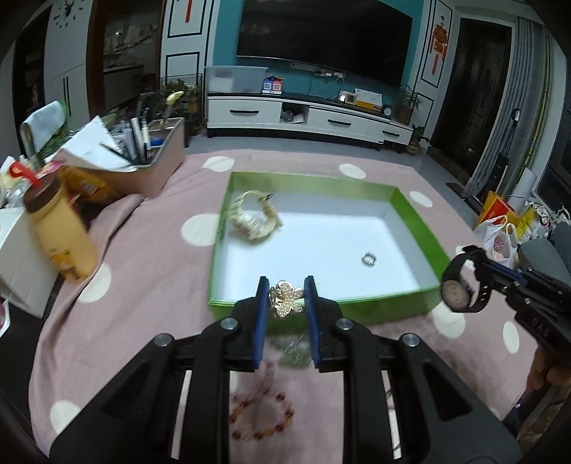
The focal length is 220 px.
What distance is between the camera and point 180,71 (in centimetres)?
142.1

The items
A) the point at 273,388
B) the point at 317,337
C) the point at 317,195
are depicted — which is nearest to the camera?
the point at 317,337

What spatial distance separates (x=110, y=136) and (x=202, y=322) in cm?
37.7

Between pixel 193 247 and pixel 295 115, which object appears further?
pixel 295 115

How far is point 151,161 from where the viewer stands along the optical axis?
1.069 ft

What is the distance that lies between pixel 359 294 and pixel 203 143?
5.547 ft

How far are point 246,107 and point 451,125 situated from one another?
263.7 centimetres

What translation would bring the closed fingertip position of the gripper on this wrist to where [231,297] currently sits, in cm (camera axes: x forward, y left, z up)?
(10.0, 6.0, -4.5)

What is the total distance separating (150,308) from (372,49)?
242.9cm

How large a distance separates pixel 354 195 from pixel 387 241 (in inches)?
3.75

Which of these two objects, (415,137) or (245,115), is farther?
(415,137)

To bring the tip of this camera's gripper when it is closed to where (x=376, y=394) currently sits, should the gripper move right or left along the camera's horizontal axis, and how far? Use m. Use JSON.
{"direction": "right", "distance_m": 0.024}

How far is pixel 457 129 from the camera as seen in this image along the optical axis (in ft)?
6.643

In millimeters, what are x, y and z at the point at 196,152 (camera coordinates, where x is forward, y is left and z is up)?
(1459, 658, 545)

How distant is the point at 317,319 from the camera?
7.9cm

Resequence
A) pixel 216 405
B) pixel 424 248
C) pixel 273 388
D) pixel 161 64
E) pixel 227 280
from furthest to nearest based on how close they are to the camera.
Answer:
1. pixel 161 64
2. pixel 424 248
3. pixel 227 280
4. pixel 273 388
5. pixel 216 405

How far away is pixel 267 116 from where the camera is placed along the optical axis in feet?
5.359

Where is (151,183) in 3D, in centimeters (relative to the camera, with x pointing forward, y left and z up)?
(32.5, 23.2, 7.4)

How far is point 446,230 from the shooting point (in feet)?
1.306

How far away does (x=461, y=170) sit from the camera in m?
1.916

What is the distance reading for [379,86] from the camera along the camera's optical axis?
1797 mm

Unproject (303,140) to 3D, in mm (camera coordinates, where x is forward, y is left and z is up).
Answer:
(1863, -166, 766)

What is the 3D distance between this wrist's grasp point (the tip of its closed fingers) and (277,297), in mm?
21

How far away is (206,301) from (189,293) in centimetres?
2.2

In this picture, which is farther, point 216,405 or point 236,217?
point 236,217

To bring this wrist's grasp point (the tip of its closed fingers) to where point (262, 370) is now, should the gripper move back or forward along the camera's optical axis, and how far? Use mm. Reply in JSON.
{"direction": "forward", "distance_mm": 46}

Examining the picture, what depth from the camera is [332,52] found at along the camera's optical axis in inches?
59.18
